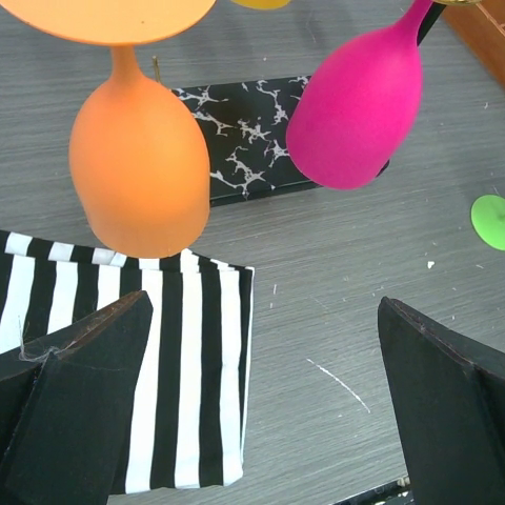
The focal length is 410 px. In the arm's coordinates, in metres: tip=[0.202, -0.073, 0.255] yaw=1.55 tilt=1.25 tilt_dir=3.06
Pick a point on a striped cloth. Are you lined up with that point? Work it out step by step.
Striped cloth: at (6, 286)
Spot straight below the gripper: (213, 366)
Offset right in the picture ≈ -0.182 m
Offset up in the picture ≈ 0.060 m
Picture right, in the arm's axes = (cos(yaw), sin(yaw)) = (cos(1.55), sin(1.55)) = (0.021, 1.000)
Picture up, in the arm's axes = (-sin(yaw), cos(yaw)) = (-1.000, 0.021)
Move = offset right × picture right + offset up × picture up = -0.182 × (0.021, 1.000) + 0.060 × (-1.000, 0.021) = (-0.064, -0.181) m
New position = tip + move = (0.202, -0.073) + (-0.064, -0.181) = (0.138, -0.254) m
Length of the move = √((-0.064)² + (-0.181)²) = 0.192 m
Lined up (within 0.02 m)? 0.192 ≥ 0.02, so no
